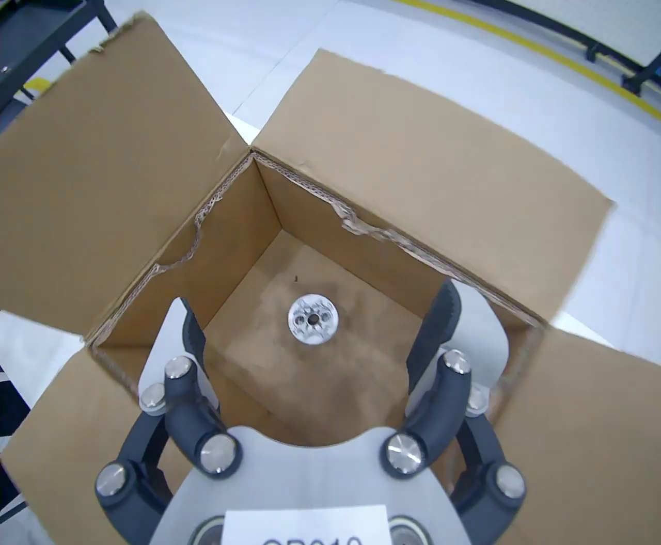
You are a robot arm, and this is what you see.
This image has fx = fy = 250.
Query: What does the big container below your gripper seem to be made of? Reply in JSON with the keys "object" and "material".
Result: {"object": "container", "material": "cardboard"}
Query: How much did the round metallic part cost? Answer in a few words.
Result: Can't tell from the photo.
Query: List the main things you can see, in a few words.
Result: Open box, round silvery part, gripper fingers, pale floor, yellow floor line
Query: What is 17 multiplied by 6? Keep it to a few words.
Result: It's 102.
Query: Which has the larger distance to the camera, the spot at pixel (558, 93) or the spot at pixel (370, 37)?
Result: the spot at pixel (370, 37)
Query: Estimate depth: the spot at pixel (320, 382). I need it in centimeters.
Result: 32.0 cm
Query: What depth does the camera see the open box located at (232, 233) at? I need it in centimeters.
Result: 26.8 cm
